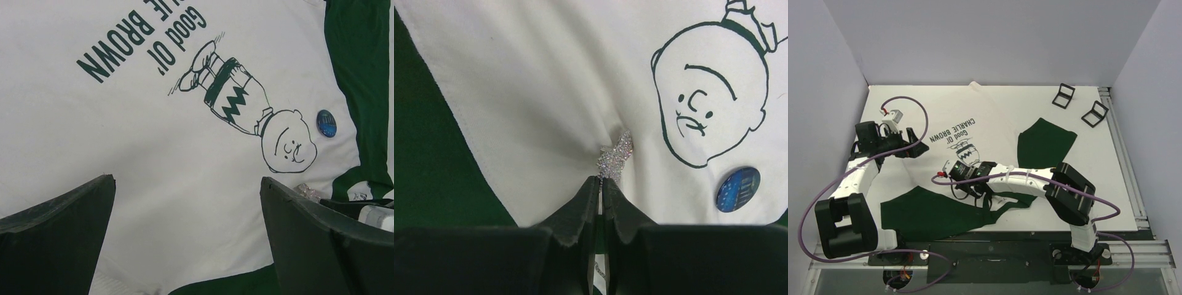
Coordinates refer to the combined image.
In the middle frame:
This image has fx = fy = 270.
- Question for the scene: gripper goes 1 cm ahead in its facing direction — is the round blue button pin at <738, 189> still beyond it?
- yes
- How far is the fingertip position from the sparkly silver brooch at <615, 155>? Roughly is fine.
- approx. 2 cm
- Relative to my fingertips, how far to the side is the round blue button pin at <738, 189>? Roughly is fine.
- 11 cm to the right
